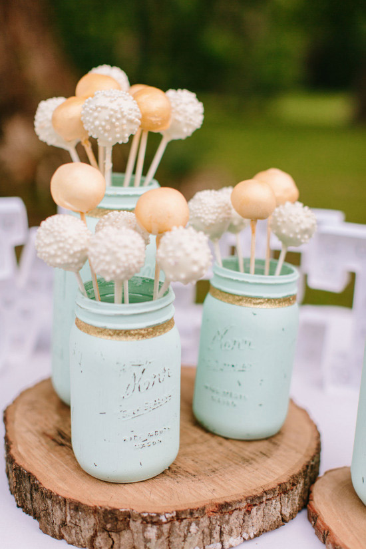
[request] What's the distance from my viewpoint to the painted mason jar seen at (72, 287) in centimeters?
[reply] Its depth is about 70.3 cm.
[request] From the camera, how far is the wooden stick seen at (92, 269) in centimeters?
[reply] Somewhere near 60.7 cm.
[request] Depth of the gold cake pop seen at (161, 216) from the viewer in centimeters?
[reply] Close to 58.3 cm.
